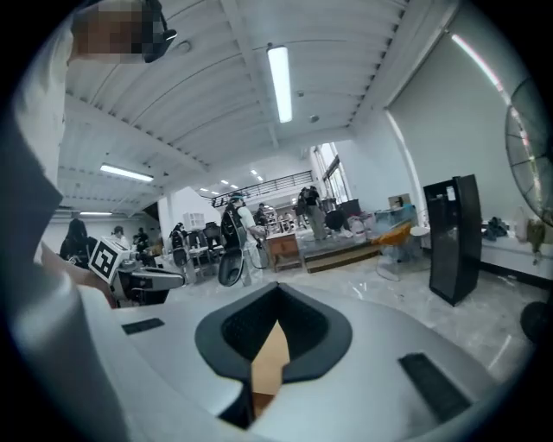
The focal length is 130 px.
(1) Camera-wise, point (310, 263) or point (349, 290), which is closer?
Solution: point (349, 290)
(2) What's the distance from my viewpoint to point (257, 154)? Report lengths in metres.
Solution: 3.03 m
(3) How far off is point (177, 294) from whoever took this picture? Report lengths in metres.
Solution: 2.16 m
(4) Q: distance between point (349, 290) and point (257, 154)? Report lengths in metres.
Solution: 3.30 m
